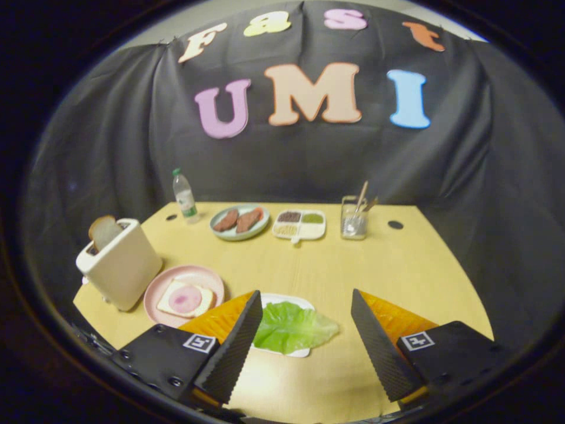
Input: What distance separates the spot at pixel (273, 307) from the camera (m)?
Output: 0.333 m.
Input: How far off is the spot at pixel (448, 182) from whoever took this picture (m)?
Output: 0.598 m.
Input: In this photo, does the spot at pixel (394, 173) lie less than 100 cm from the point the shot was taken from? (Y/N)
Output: Y.
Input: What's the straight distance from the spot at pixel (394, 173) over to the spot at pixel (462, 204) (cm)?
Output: 40.5 cm.
